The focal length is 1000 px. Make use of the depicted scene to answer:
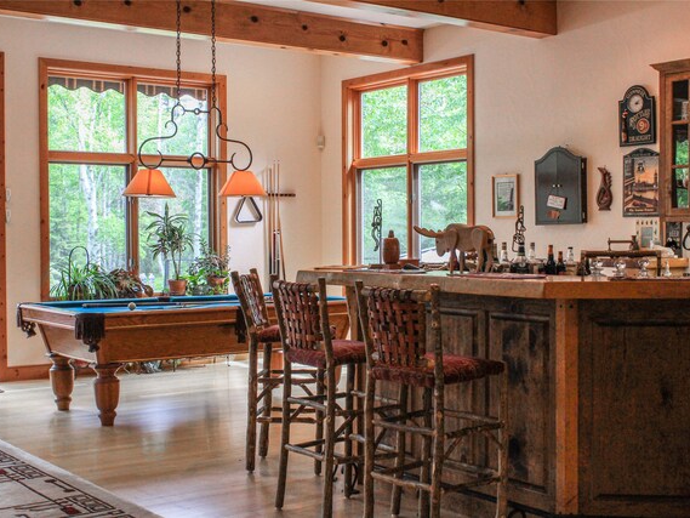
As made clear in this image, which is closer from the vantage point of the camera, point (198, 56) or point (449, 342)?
point (449, 342)

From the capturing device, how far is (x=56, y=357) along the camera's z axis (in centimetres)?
760

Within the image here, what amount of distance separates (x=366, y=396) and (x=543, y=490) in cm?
88

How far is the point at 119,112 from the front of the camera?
32.8ft

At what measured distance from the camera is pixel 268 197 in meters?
10.9

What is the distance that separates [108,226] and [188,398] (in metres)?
2.51

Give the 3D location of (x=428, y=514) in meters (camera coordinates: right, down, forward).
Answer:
(0.39, 1.20, 4.65)

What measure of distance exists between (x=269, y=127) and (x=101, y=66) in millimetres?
1978

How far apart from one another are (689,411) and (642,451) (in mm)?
263

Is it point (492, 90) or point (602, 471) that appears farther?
point (492, 90)

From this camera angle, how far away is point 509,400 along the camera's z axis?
4546 millimetres

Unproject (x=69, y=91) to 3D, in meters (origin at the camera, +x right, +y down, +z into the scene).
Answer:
(-2.68, -1.63, 9.68)

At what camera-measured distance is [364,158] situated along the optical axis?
10735 mm

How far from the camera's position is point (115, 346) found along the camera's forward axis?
690 cm

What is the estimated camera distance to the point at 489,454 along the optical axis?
184 inches

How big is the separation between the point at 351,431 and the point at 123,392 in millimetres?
3948

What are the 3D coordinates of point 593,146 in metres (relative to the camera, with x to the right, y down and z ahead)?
(2.02, -0.91, 8.09)

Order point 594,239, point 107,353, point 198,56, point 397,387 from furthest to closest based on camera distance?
point 198,56
point 594,239
point 107,353
point 397,387

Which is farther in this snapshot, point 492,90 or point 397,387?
point 492,90

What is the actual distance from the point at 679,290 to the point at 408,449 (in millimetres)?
1732

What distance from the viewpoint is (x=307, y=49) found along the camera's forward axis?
9374 millimetres

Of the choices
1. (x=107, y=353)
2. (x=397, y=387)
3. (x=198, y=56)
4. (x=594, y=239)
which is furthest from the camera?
(x=198, y=56)

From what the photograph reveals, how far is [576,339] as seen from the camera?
4.24 meters
